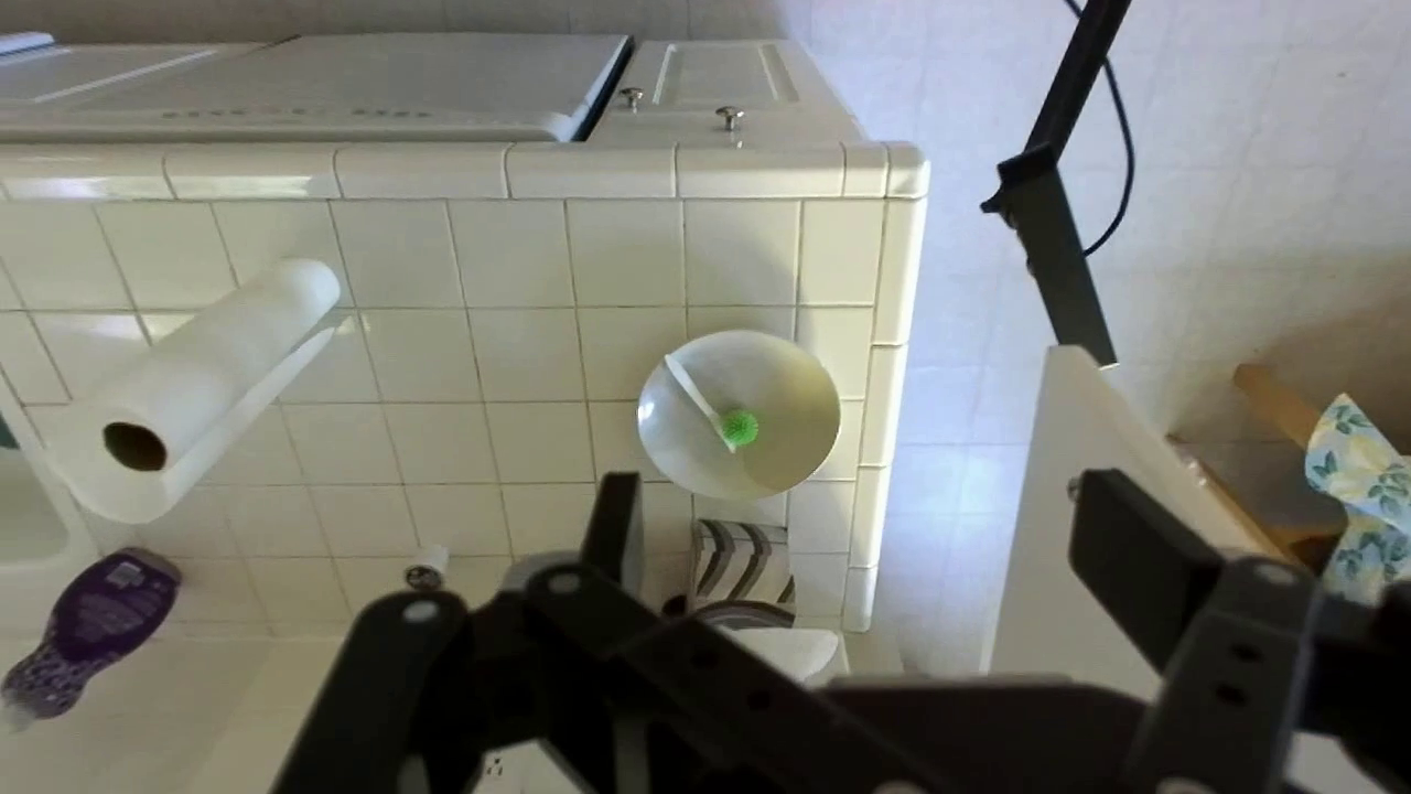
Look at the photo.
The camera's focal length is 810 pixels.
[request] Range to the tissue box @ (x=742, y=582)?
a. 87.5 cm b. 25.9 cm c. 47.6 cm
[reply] a
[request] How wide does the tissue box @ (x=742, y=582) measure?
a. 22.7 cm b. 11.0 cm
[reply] b
